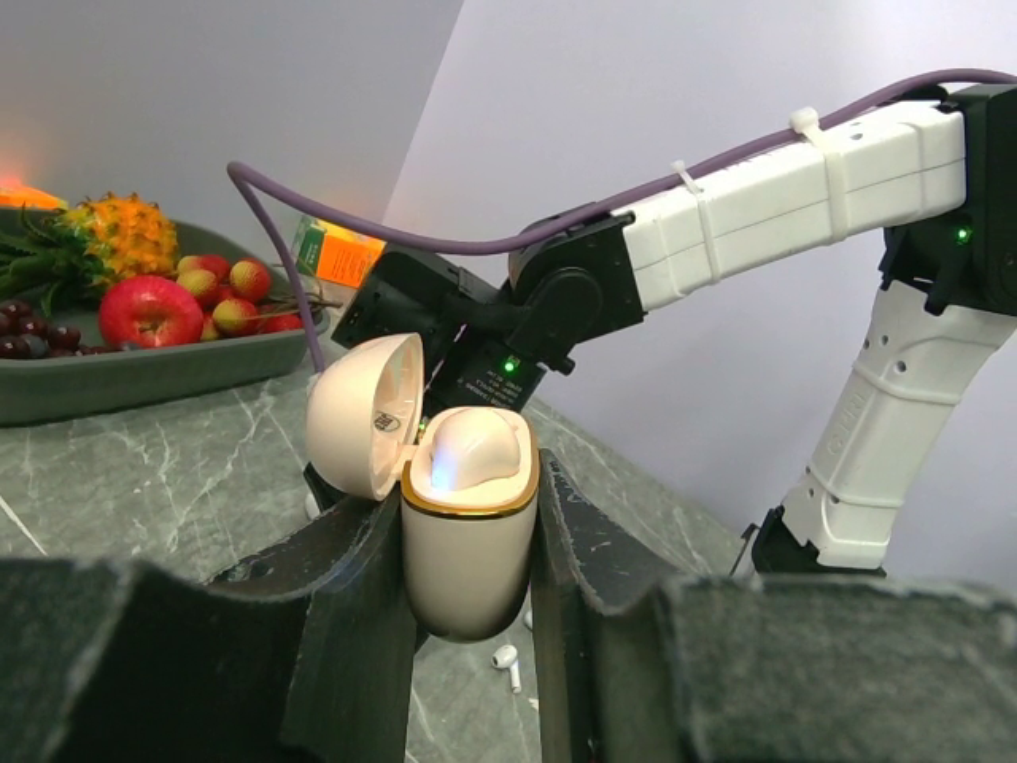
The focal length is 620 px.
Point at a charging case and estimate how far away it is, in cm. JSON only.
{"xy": [467, 533], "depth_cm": 9.2}
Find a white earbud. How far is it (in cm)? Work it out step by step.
Location: (474, 445)
Edge pixels: (433, 457), (516, 435)
Size in pixels = sqrt((516 - 433)**2 + (457 - 435)**2) = 86 px
Actual size ~ 1.4 cm
Depth = focal length * actual size / size in pixels = 620 * 1.4 / 86 = 10.1 cm
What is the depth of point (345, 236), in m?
0.905
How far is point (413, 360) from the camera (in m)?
0.126
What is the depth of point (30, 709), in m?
0.030
